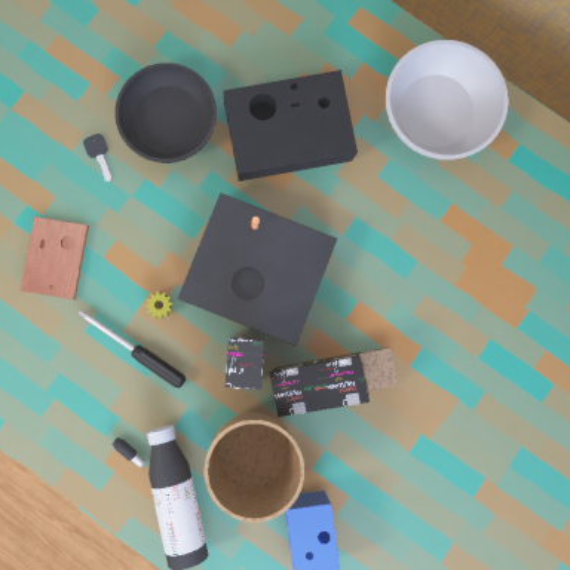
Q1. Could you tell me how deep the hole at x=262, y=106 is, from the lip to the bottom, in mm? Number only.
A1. 24

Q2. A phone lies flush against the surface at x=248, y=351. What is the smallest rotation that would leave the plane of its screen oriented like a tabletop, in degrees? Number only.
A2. 0

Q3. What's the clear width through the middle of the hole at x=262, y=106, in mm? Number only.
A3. 31

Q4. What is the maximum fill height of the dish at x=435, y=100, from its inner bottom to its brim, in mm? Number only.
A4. 35

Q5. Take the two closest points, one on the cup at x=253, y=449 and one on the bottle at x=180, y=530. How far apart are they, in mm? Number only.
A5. 26

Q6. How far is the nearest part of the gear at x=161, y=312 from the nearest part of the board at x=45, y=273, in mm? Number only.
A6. 84

